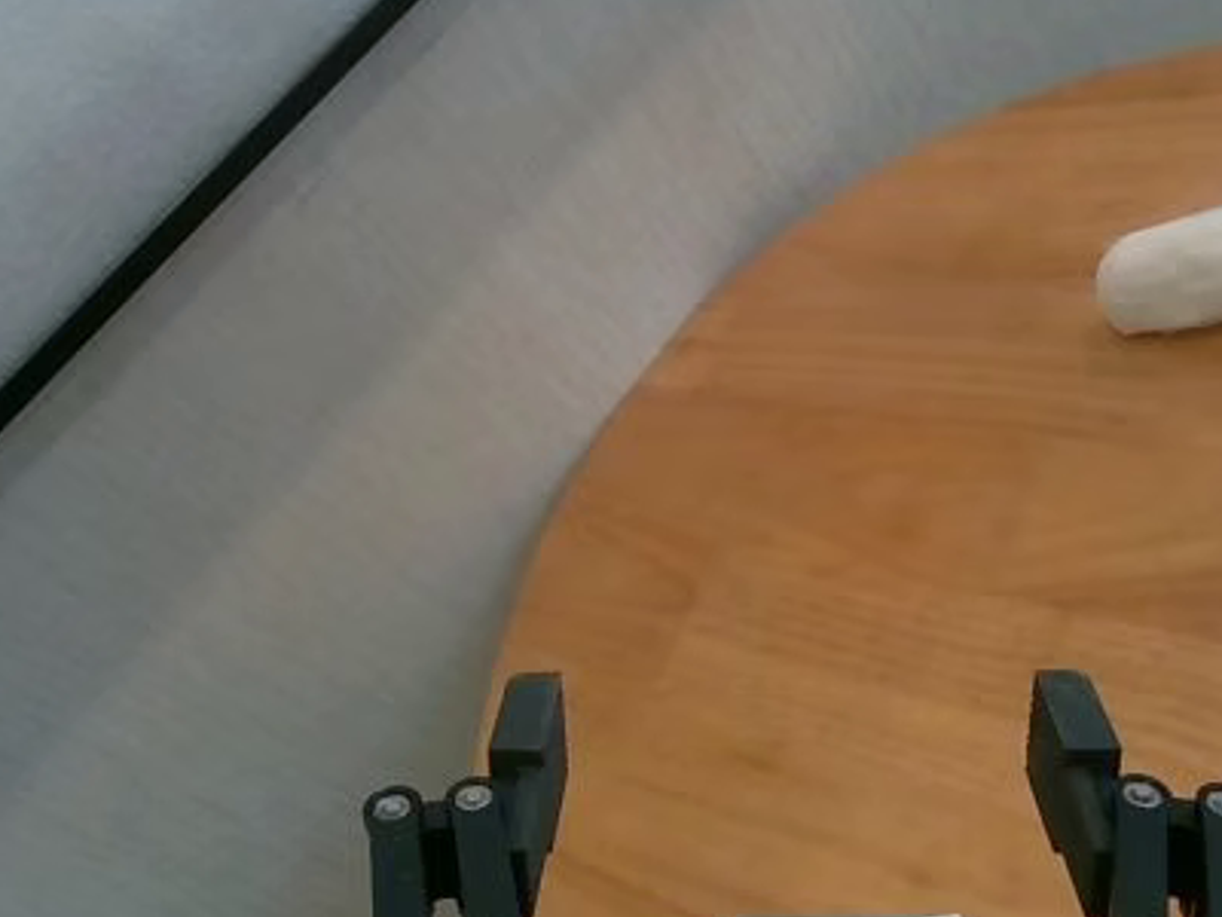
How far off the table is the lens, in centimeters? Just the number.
40.7
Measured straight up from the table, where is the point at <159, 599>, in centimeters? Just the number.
13.1
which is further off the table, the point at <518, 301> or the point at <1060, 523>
point at <518, 301>
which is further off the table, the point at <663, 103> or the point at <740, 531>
point at <663, 103>
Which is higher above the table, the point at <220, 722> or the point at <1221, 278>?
point at <220, 722>
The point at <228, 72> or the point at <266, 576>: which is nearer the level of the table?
point at <266, 576>
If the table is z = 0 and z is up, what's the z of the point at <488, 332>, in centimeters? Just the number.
9.2
